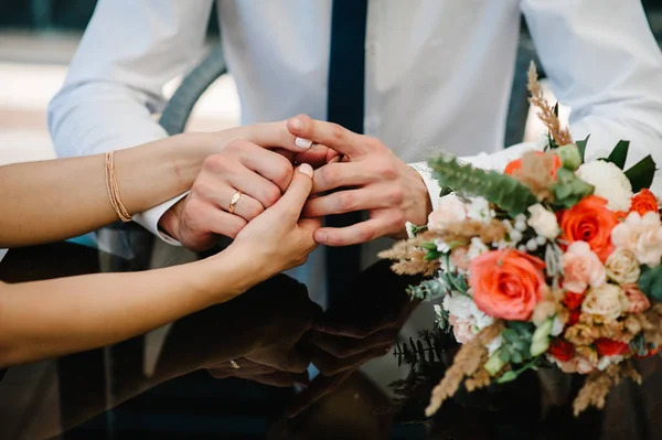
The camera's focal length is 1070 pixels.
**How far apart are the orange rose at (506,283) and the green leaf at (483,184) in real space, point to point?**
75 mm.

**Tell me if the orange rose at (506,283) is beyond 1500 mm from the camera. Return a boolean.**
False

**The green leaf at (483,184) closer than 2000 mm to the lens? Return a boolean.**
True

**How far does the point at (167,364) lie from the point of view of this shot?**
866 mm.

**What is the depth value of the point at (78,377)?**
851 mm.

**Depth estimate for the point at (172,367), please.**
863 mm.

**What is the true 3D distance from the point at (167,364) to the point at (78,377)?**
70 mm.

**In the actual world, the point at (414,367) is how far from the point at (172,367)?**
195 mm.

